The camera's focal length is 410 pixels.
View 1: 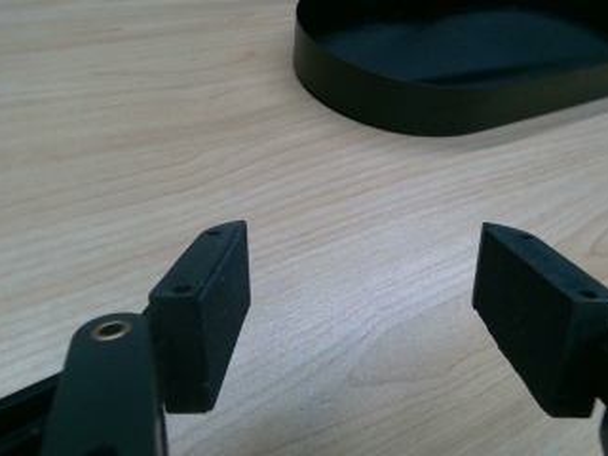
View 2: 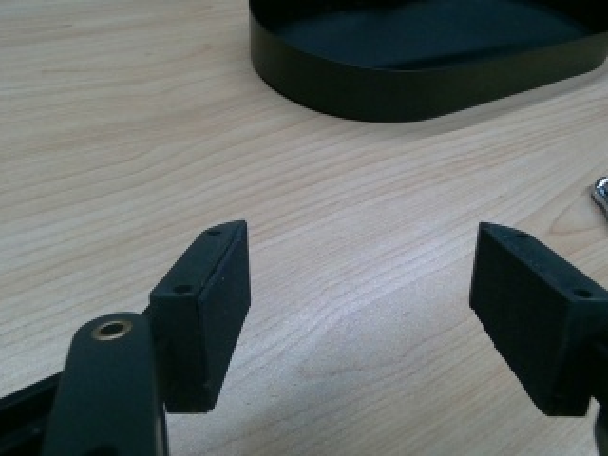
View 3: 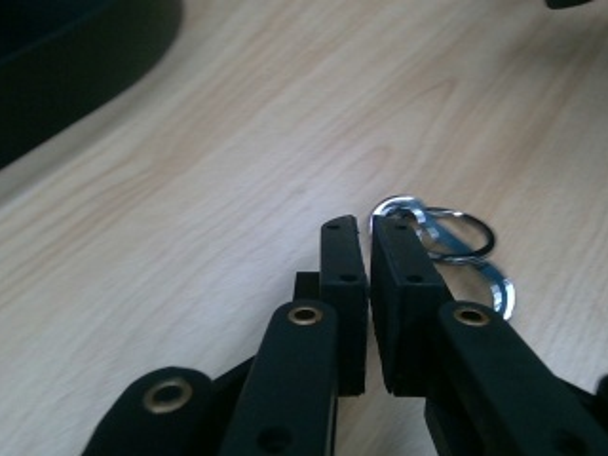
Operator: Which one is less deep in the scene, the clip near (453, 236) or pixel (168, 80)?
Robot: The clip near (453, 236)
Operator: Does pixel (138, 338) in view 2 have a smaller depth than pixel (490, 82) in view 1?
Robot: Yes
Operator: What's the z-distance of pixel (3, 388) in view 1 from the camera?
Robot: 5.1 inches
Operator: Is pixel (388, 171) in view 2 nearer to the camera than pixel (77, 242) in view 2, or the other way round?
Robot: Pixel (77, 242) in view 2
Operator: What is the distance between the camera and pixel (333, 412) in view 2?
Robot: 4.9 inches
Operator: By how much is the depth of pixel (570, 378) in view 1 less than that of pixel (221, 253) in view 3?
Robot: 2.2 inches
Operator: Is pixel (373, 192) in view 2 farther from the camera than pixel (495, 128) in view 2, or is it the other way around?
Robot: Pixel (495, 128) in view 2
